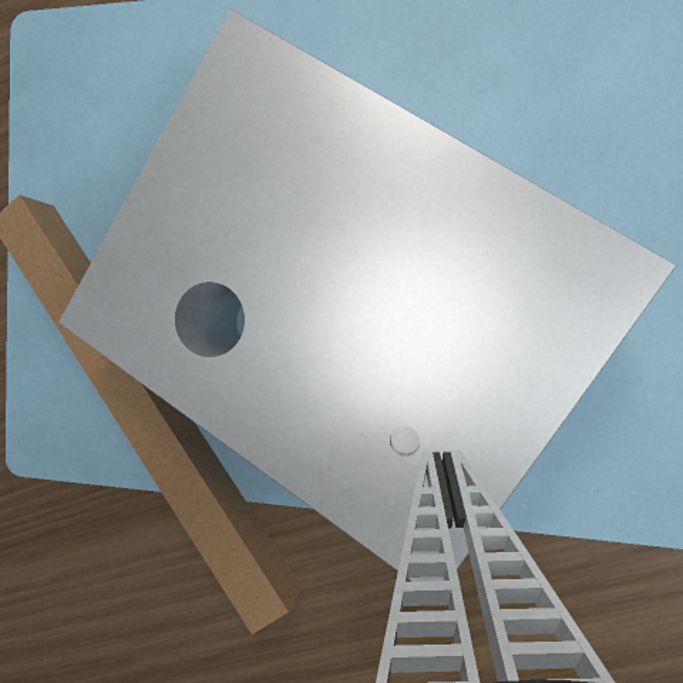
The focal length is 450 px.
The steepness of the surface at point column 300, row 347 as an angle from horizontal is 0°.
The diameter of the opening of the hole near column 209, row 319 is 2.9 cm.
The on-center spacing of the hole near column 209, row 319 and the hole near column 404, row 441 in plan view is 8.8 cm.
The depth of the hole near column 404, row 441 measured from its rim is 0.4 cm.
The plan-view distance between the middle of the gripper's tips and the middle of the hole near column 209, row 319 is 9.9 cm.
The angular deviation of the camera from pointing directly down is 12°.
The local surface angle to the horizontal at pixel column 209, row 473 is 89°.
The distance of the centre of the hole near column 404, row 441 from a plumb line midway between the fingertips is 1.3 cm.
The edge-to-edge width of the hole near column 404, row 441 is 1.1 cm.
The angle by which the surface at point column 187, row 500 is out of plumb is 90°.
